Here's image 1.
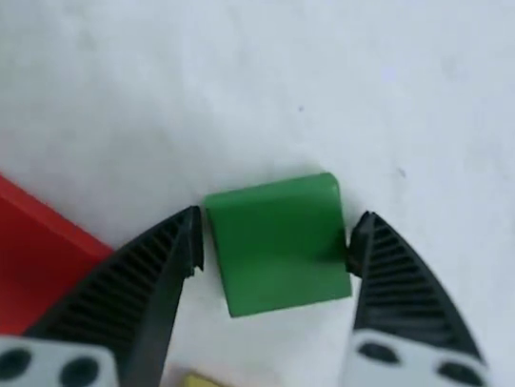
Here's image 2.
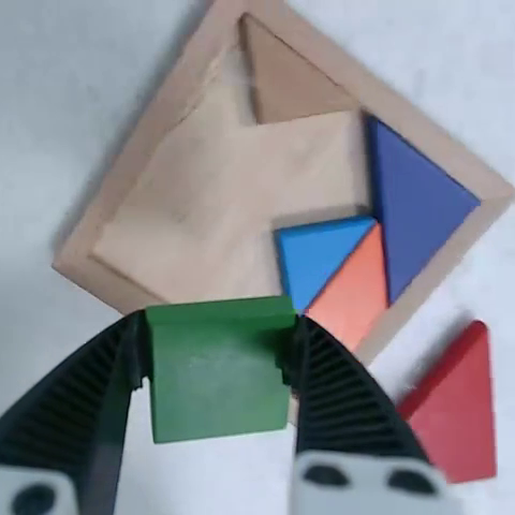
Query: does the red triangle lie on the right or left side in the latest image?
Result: Right
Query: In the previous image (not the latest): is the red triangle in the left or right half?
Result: Left
